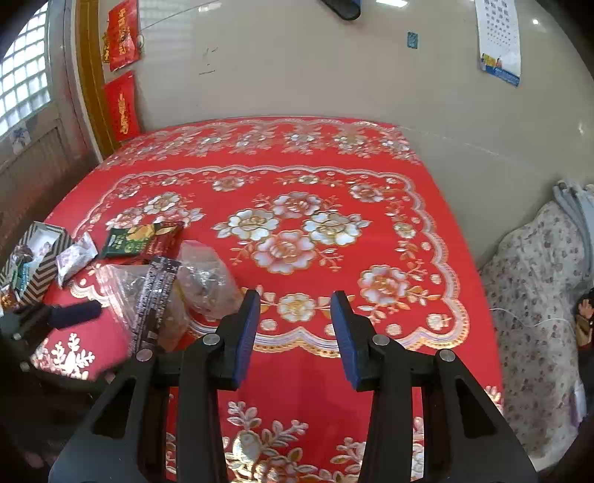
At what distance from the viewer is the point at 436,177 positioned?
614mm

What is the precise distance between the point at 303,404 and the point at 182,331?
10.9 centimetres

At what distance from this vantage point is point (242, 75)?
0.495 metres

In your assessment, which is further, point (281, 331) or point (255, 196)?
point (255, 196)

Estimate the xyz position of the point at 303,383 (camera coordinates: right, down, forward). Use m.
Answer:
(0.007, 0.102, 0.143)

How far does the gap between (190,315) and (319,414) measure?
13.4cm

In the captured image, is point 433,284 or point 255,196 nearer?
point 433,284

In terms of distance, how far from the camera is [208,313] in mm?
174

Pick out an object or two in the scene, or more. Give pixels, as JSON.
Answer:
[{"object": "flowered bed cover", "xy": [538, 297]}]

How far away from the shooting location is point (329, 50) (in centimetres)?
42.4

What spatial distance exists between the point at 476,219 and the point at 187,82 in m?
1.123

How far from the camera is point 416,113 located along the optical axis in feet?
1.638

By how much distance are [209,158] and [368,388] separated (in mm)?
429

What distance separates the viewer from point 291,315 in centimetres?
18.2

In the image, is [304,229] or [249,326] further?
[304,229]

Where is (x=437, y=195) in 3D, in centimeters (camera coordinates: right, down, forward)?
(22.1, -7.3, 29.8)

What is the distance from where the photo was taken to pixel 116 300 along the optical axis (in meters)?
0.141

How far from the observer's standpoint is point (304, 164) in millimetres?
355
